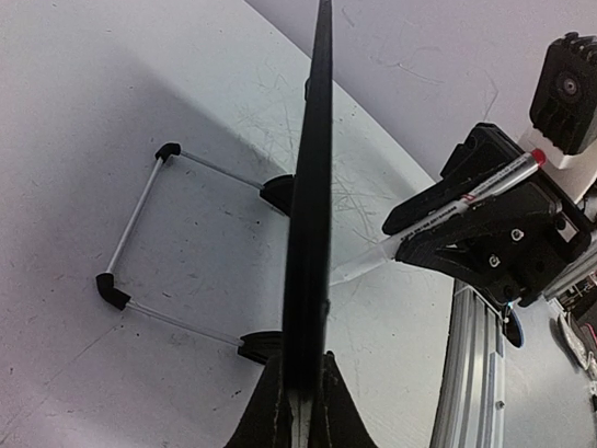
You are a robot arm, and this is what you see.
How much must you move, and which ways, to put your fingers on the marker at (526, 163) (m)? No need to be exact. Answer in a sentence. Travel 0.11 m right, 0.02 m up and 0.09 m forward.
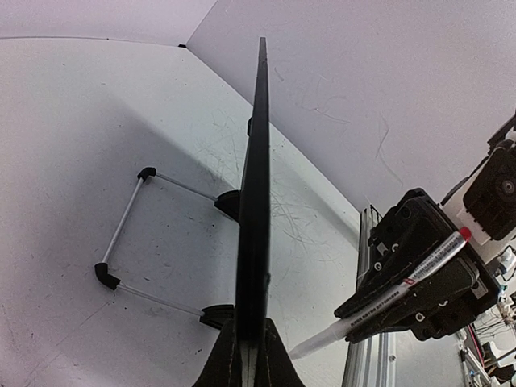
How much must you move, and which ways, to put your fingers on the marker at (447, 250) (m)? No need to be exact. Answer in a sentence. Travel 0.11 m right, 0.00 m up and 0.04 m forward.
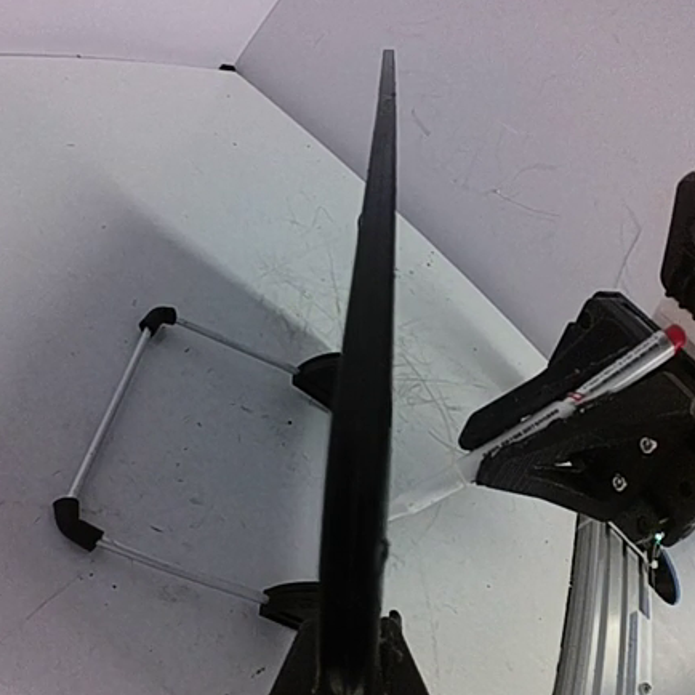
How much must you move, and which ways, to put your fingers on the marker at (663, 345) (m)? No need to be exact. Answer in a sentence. Travel 0.11 m right, 0.01 m up and 0.10 m forward.
